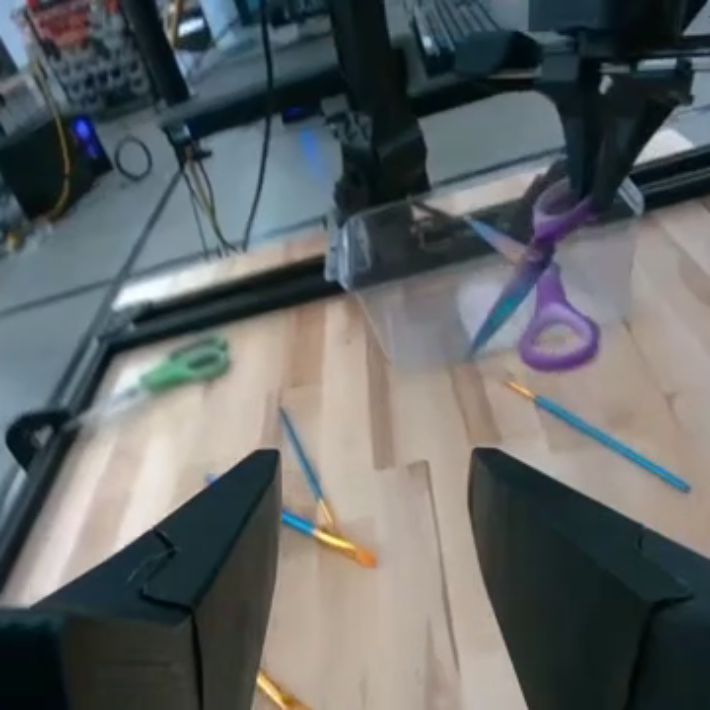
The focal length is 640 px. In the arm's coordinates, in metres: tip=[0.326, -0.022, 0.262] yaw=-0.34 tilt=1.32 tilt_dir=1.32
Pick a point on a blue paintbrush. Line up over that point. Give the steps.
Blue paintbrush: at (600, 434)
Where the gripper would land: below the picture
Gap right in the picture ≈ 0.107 m
Gap up in the picture ≈ 0.262 m
Picture right, in the arm's axes = (cos(yaw), sin(yaw)) = (cos(-0.34), sin(-0.34)) = (0.943, -0.333)
Picture up, in the arm's axes = (-sin(yaw), cos(yaw)) = (0.333, 0.943)
Move = gap right * picture right + gap up * picture up = 0.107 * (0.943, -0.333) + 0.262 * (0.333, 0.943) = (0.188, 0.211) m
Goal = tip + move = (0.326, -0.022) + (0.188, 0.211) = (0.514, 0.189) m
Distance to move = sqrt(0.188^2 + 0.211^2) = 0.283 m
Lined up already (within 0.02 m)? 0.283 >= 0.02, so no
